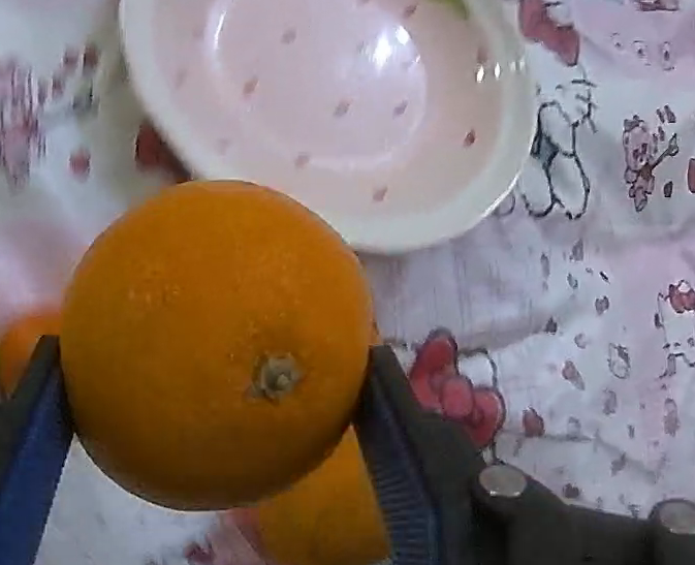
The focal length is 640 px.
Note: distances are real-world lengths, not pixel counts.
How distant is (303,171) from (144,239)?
172mm

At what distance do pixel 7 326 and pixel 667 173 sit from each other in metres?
0.358

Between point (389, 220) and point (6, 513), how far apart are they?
0.205 meters

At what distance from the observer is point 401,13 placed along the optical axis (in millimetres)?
311

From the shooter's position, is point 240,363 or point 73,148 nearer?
point 240,363

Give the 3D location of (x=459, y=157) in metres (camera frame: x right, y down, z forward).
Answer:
(0.054, -0.057, 0.294)

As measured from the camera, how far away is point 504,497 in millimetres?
82

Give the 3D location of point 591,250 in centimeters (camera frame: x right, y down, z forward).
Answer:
(13.1, -1.3, 32.4)

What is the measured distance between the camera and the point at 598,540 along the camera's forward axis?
7.9cm

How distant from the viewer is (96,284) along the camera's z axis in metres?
0.101

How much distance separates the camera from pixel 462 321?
285 millimetres

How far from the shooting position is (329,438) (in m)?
0.105

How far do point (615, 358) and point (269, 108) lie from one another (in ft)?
0.701

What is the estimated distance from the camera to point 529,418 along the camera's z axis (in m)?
0.284

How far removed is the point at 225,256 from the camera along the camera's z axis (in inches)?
4.05

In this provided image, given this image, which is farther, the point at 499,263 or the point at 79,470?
the point at 499,263

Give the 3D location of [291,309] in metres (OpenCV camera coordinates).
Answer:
(-0.009, 0.004, 0.103)

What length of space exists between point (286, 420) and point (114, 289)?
0.035m

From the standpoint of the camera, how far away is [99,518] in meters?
0.209

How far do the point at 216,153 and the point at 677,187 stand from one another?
28.4 centimetres

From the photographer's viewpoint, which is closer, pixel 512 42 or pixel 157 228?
pixel 157 228

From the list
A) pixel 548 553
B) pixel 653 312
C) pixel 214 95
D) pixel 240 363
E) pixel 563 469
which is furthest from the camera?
pixel 653 312

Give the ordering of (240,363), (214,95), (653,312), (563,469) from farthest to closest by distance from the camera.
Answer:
(653,312) → (563,469) → (214,95) → (240,363)
